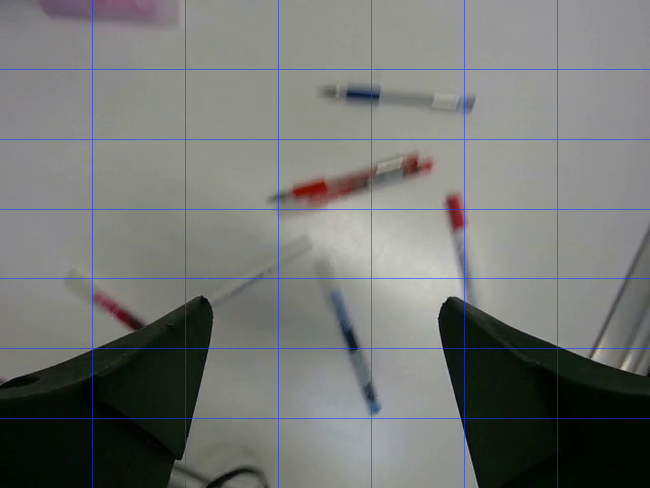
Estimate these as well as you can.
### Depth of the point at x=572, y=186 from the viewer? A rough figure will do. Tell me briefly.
Close to 14 inches.

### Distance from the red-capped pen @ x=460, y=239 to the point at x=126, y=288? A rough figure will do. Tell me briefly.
Looks like 12 inches.

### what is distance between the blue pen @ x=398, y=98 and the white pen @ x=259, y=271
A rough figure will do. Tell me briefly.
Best guess: 8 inches.

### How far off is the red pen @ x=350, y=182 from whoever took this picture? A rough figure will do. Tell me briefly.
I'd estimate 14 inches.

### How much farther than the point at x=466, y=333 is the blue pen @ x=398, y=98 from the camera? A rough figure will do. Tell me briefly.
The gap is 9 inches.

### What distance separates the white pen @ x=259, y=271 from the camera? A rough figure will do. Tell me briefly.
Approximately 14 inches.

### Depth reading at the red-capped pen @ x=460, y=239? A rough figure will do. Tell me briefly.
Depth: 14 inches.

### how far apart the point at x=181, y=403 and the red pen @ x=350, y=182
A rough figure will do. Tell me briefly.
About 10 inches, straight-line.

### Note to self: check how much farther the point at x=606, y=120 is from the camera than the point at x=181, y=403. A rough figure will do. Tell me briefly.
The point at x=606, y=120 is 10 inches farther back.

